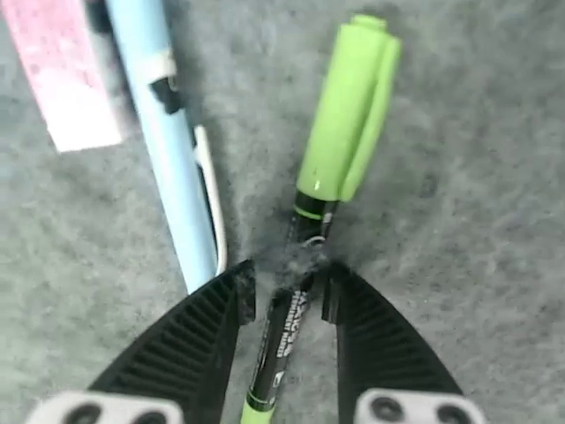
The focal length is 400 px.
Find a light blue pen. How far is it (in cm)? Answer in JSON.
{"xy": [172, 140], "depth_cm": 10.0}
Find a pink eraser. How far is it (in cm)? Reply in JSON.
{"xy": [61, 76], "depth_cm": 8.6}
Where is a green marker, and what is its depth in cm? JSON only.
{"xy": [339, 124], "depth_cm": 9.7}
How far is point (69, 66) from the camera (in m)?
0.086
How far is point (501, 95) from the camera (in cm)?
9.8
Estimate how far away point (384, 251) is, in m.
0.117
